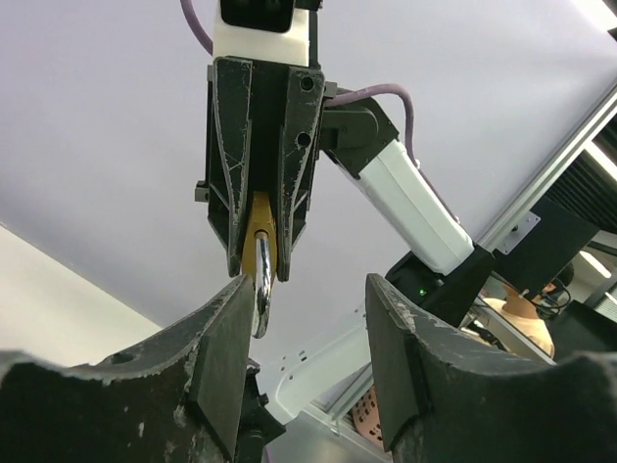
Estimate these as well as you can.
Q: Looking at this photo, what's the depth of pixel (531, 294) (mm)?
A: 816
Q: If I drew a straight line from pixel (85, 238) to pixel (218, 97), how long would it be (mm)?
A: 647
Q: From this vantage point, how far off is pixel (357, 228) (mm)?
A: 755
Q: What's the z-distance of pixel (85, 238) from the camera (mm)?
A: 730
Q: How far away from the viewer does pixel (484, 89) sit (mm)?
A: 698
